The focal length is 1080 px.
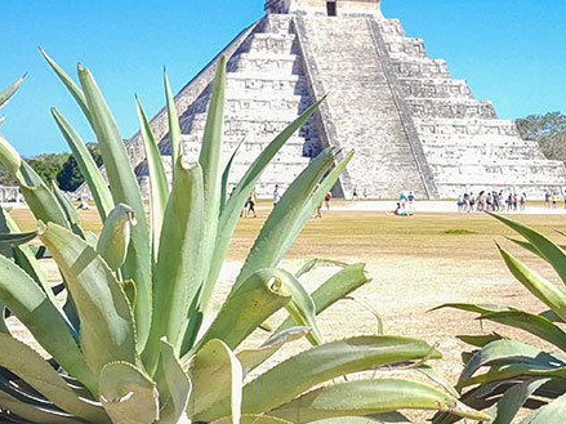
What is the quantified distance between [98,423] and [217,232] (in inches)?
21.7

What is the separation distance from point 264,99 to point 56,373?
4658cm

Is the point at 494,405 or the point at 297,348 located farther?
the point at 297,348

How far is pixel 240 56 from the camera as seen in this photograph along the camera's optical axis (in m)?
52.2

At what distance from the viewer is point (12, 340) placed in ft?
7.08

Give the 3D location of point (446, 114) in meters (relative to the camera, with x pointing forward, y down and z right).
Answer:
(50.04, -4.57, 7.65)

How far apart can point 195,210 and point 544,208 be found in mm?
38776

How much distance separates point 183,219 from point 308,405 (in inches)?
19.1

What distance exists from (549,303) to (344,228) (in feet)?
65.6

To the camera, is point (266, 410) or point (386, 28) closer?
point (266, 410)

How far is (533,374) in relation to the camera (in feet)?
9.38

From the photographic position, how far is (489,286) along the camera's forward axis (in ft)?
33.7

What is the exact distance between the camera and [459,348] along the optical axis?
618 cm

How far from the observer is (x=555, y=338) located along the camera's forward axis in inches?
117

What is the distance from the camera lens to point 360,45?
53.6 m

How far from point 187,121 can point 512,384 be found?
154 feet

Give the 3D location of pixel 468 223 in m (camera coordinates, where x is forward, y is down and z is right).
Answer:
(26.30, 0.28, 4.56)

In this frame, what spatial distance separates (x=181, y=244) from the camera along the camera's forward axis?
233 cm

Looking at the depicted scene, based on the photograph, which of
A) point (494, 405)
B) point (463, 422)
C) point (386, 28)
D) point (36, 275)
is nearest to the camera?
point (36, 275)

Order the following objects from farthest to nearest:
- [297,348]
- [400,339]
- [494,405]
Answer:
[297,348] → [494,405] → [400,339]

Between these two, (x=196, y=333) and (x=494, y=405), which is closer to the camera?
(x=196, y=333)

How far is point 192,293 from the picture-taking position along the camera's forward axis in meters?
2.43

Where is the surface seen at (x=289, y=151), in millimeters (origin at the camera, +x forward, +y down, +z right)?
(45586, -2544, 306)
